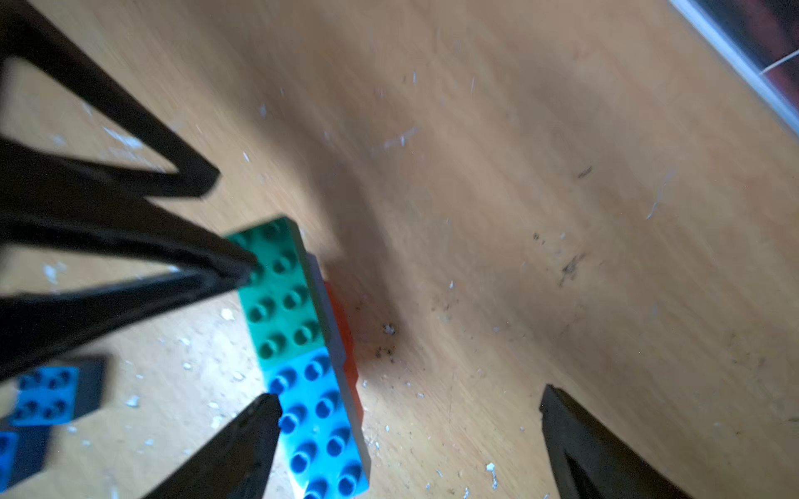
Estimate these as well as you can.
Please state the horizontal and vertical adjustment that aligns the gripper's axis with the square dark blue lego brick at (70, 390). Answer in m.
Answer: left: 0.206 metres, down: 0.063 metres
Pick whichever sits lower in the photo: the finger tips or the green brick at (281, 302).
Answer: the finger tips
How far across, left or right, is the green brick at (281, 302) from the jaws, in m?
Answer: left: 0.053 metres
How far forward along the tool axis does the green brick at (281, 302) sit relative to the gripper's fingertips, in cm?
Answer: 3.5 centimetres
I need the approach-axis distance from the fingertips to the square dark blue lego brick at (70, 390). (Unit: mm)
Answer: 53 millimetres
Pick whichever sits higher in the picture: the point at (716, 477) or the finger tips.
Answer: the finger tips
